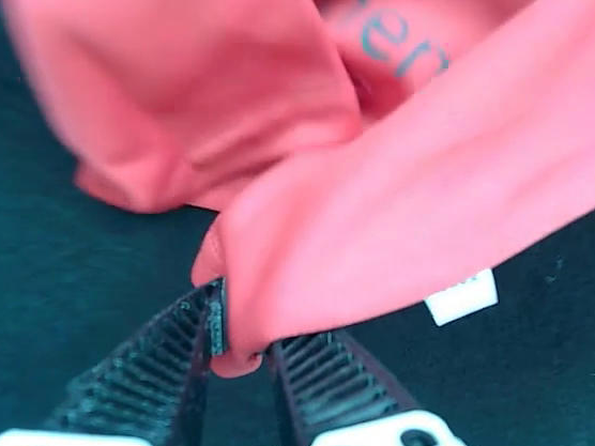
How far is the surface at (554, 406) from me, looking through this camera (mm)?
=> Approximately 208 mm.
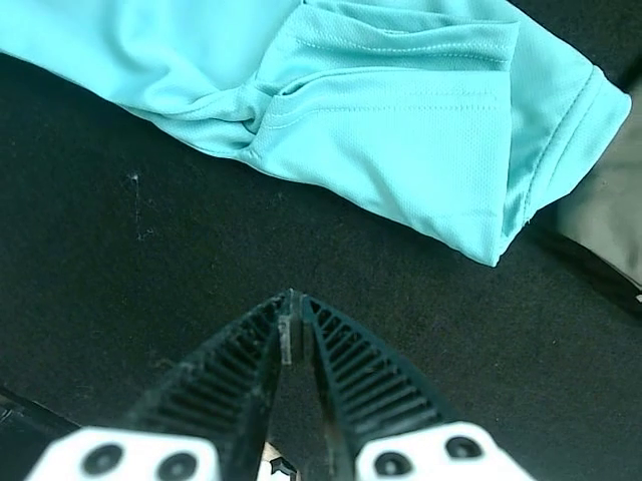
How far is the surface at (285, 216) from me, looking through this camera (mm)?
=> Approximately 255 mm.
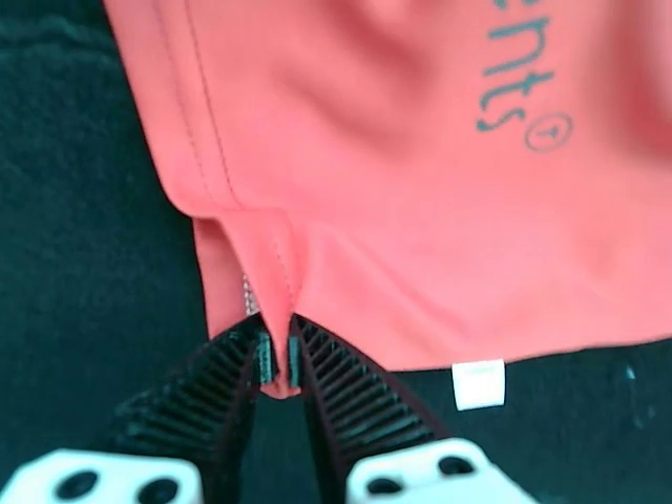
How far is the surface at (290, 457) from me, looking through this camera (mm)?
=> Approximately 187 mm.
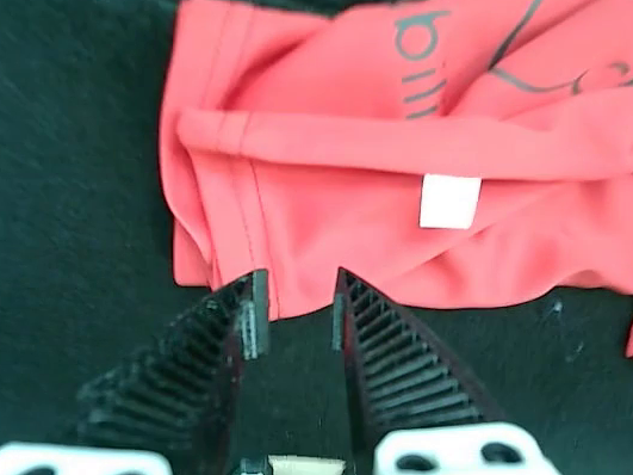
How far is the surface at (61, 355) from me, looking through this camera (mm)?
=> Approximately 212 mm.
